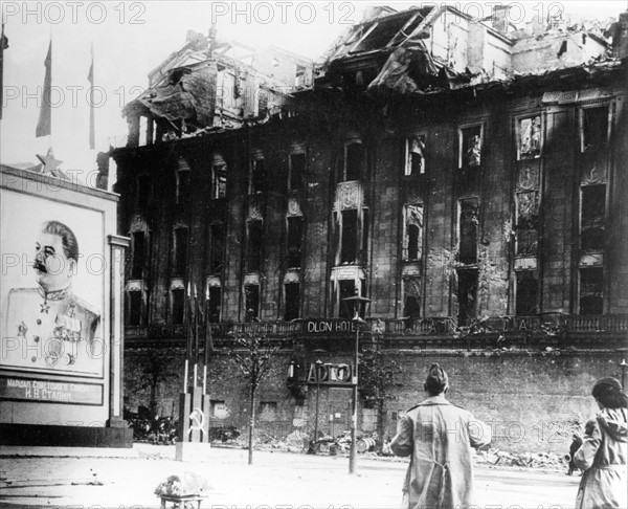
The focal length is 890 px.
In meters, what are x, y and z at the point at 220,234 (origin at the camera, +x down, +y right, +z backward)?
(-0.26, -1.20, -11.48)

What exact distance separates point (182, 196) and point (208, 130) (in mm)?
936

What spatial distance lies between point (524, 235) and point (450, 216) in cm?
109

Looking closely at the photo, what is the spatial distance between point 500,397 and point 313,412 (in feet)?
8.27

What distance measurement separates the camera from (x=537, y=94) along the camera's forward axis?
1038cm

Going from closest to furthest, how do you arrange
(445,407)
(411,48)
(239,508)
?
(445,407)
(239,508)
(411,48)

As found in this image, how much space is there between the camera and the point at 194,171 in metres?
11.7

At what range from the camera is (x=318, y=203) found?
11375mm

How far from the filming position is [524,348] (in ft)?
33.4

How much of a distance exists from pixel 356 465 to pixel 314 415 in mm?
1160

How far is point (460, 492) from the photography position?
6.08m

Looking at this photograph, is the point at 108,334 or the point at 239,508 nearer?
the point at 239,508

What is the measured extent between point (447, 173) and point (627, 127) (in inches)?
94.7

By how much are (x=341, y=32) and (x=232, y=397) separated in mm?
4816

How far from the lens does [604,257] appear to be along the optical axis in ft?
30.6

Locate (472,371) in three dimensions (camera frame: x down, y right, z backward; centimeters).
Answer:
(139, 189, -1068)

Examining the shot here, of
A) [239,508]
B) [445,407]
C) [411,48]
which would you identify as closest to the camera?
[445,407]

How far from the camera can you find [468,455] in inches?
238

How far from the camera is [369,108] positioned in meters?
11.3

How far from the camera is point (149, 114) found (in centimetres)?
1097

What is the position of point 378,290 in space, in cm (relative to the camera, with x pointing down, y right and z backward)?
(45, 80, -1111)

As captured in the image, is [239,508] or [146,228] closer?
[239,508]
